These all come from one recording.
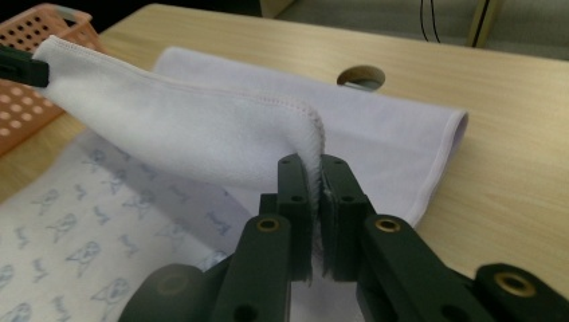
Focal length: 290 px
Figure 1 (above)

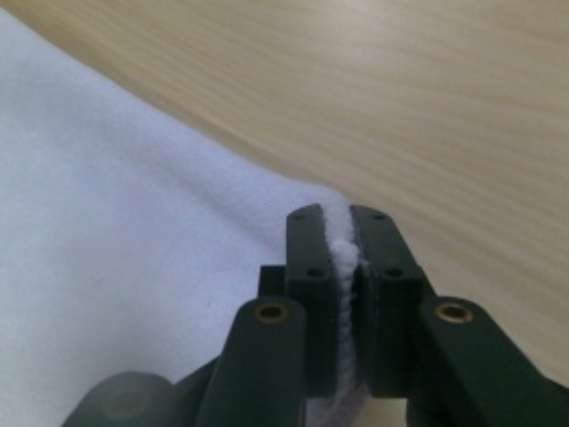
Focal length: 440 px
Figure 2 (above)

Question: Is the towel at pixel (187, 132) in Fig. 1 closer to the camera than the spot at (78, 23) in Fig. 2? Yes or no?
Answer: yes

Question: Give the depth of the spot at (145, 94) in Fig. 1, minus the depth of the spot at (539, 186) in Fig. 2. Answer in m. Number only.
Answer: 0.036

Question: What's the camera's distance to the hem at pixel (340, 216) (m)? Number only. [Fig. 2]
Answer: 0.115

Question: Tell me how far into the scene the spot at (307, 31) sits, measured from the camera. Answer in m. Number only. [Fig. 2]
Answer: 0.238

